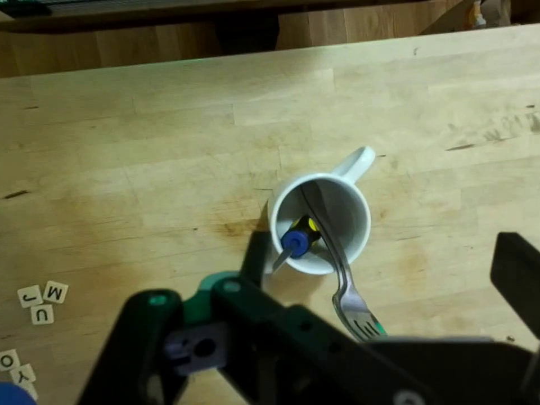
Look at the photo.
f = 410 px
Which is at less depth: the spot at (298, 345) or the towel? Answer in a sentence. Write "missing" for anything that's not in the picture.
missing
Give the pixel coordinates of the cup. Write "missing" for anything that's not in the picture.
(351, 217)
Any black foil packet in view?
No
Between the screwdriver and the spot at (281, 179), which is nearer the lens? Answer in a sentence. Write "missing" for anything that's not in the picture.
Weighing the spot at (281, 179) against the screwdriver for camera distance, the nearer is the screwdriver.
depth from camera for the metal fork
Answer in millimeters. No need to be exact. Answer in a sentence. Write "missing" for anything that's not in the picture.
From the viewpoint of this photo, the metal fork is 330 millimetres away.
